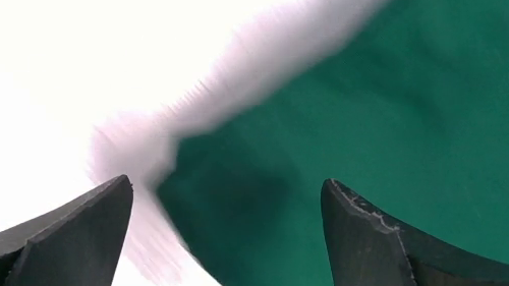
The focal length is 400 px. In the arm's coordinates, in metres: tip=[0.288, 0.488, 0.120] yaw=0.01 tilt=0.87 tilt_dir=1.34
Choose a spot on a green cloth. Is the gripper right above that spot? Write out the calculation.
Green cloth: pixel (437, 116)
Spot straight below the gripper: (189, 164)
Gap right in the image ~ 0.124 m
Gap up in the image ~ 0.029 m
Image right, in the arm's axes = (cos(yaw), sin(yaw)) = (cos(0.01), sin(0.01)) = (1.000, 0.010)
Image up, in the arm's axes = (-sin(yaw), cos(yaw)) = (-0.010, 1.000)
Move = gap right * image right + gap up * image up = 0.124 * (1.000, 0.010) + 0.029 * (-0.010, 1.000) = (0.124, 0.030) m
Goal = tip + move = (0.288, 0.488) + (0.124, 0.030) = (0.412, 0.518) m
Distance to move = sqrt(0.124**2 + 0.030**2) = 0.128 m
Lined up (within 0.02 m)? 0.128 >= 0.02, so no
